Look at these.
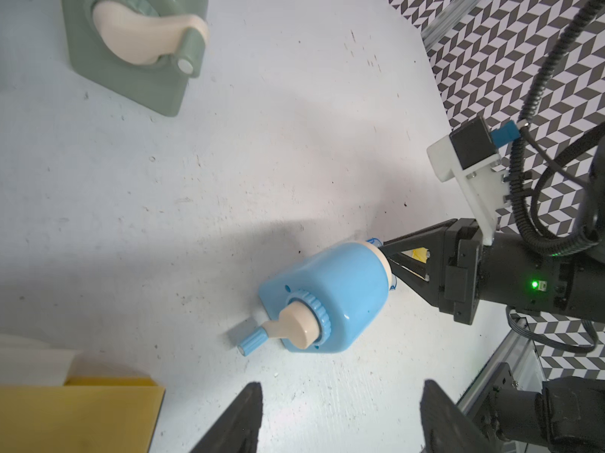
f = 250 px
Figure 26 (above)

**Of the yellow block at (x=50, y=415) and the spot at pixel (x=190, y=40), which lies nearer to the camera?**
the yellow block at (x=50, y=415)

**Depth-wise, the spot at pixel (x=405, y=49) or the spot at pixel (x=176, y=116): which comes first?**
the spot at pixel (x=176, y=116)

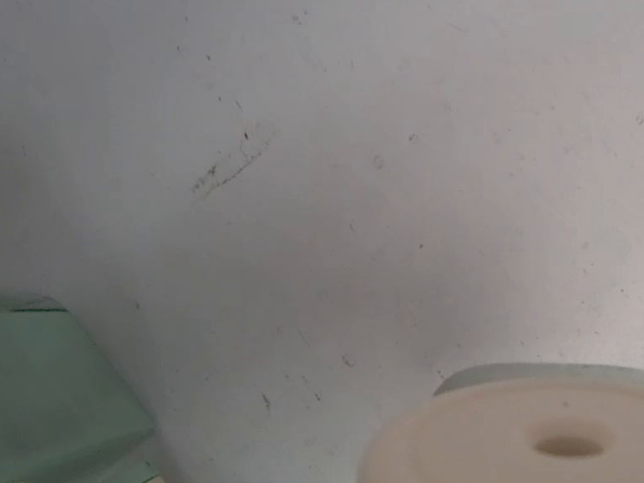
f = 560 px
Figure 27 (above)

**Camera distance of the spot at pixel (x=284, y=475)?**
228 millimeters

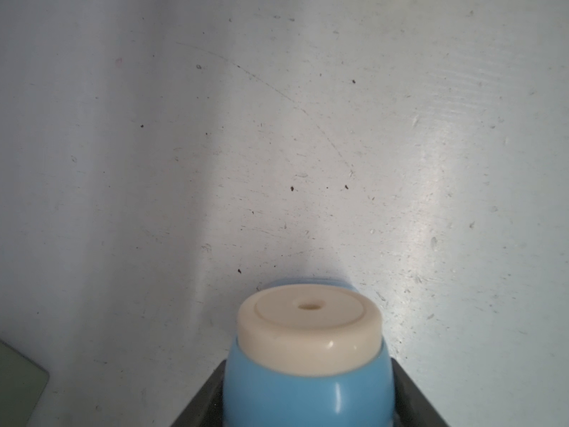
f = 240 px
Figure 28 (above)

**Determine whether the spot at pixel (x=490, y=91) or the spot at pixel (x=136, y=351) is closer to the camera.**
the spot at pixel (x=490, y=91)

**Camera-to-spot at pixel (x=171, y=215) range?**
148 millimeters

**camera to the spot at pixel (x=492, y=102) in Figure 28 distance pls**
130 millimeters

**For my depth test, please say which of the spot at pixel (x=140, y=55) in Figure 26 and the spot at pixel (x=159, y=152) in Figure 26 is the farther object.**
the spot at pixel (x=159, y=152) in Figure 26

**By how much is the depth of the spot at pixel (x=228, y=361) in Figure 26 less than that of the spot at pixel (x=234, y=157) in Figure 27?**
64 millimeters

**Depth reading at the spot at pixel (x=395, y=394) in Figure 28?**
71 millimeters

